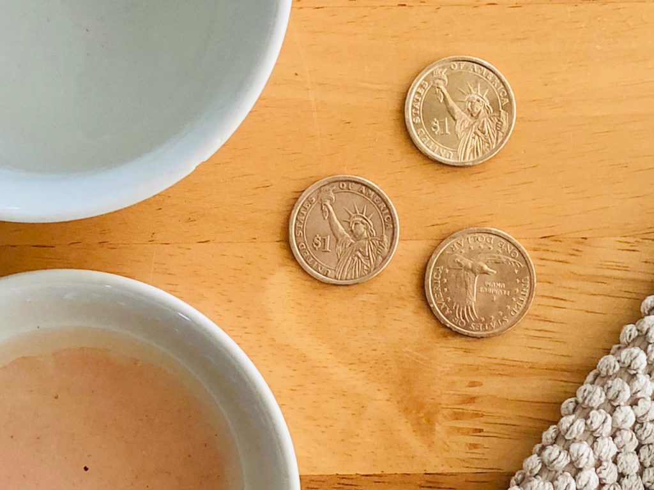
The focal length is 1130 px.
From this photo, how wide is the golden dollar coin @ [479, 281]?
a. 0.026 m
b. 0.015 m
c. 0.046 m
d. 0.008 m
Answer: a
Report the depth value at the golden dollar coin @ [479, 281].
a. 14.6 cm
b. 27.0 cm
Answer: b
